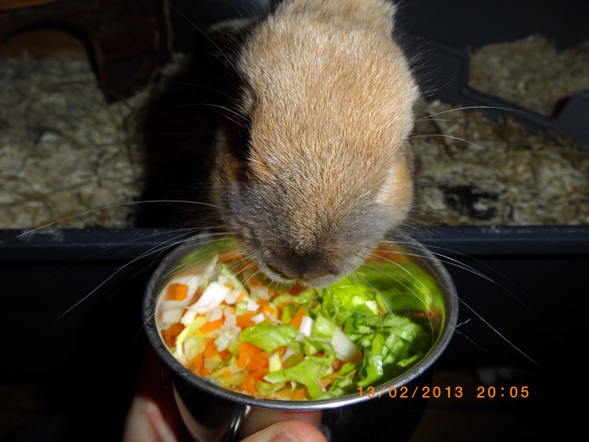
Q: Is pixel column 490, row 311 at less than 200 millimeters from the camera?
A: No.
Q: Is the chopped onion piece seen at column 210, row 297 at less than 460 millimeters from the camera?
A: Yes.
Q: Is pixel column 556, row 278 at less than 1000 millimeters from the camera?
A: Yes.
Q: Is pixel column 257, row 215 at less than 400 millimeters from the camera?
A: Yes.
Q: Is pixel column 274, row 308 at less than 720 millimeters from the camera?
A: Yes.
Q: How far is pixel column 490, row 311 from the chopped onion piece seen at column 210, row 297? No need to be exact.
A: 0.18 meters.
